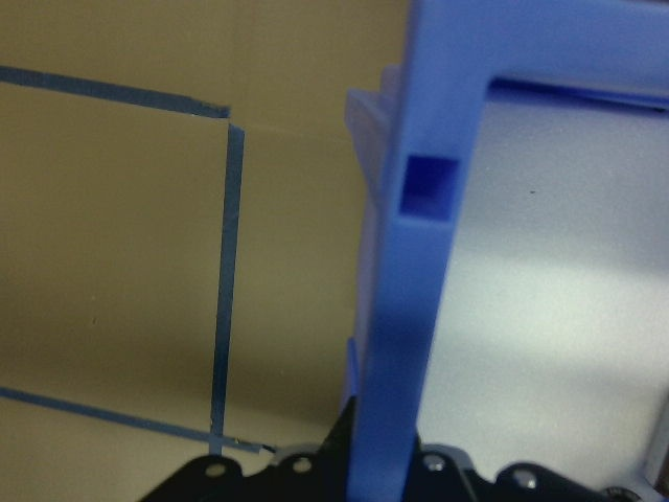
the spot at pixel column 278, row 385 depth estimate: 342 millimeters
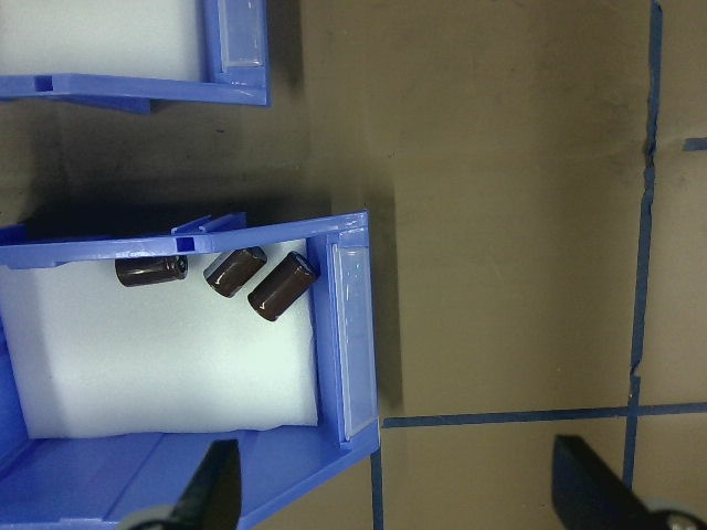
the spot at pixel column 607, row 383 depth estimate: 464 millimeters
